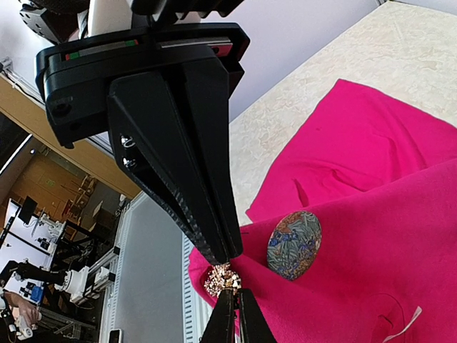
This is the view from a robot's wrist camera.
(1) If a sideways scanning beam hits the narrow sparkly blue brooch near <294, 244> after the gold glittery brooch near <223, 279>, is it travelling toward the right or left? Answer in JSON.
Solution: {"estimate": "right"}
(2) Which way in the image should the narrow sparkly blue brooch near <294, 244> be dragged so it ends up nearer the gold glittery brooch near <223, 279>, left or right? Answer in JSON.
Solution: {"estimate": "left"}
